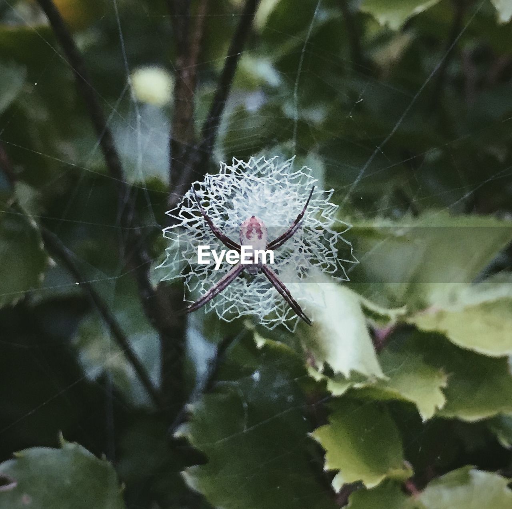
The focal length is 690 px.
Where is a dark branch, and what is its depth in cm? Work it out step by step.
Position in the image: (104, 311)
Opposite edges: (44, 227), (164, 408)
Size in the image = √((164 - 44)² + (408 - 227)²) = 217 px
Physical size ≈ 5.4 cm
Distance from the camera = focal length × physical size / size in the image = 690 × 5.4 / 217 = 17.2 cm
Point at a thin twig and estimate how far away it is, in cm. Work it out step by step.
Position in the image: (209, 379)
Opposite edges: (170, 435), (243, 331)
Size in the image = √((243 - 170)² + (435 - 331)²) = 127 px
Physical size ≈ 3.0 cm
Distance from the camera = focal length × physical size / size in the image = 690 × 3.0 / 127 = 16.3 cm
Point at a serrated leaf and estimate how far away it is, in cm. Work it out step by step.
Position in the image: (362, 444)
Opposite edges: (331, 404), (398, 479)
Size in the image = √((398 - 331)² + (479 - 404)²) = 101 px
Physical size ≈ 2.0 cm
Distance from the camera = focal length × physical size / size in the image = 690 × 2.0 / 101 = 13.7 cm
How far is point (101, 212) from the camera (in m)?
0.175
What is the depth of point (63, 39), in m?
0.160
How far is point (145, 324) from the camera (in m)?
0.171
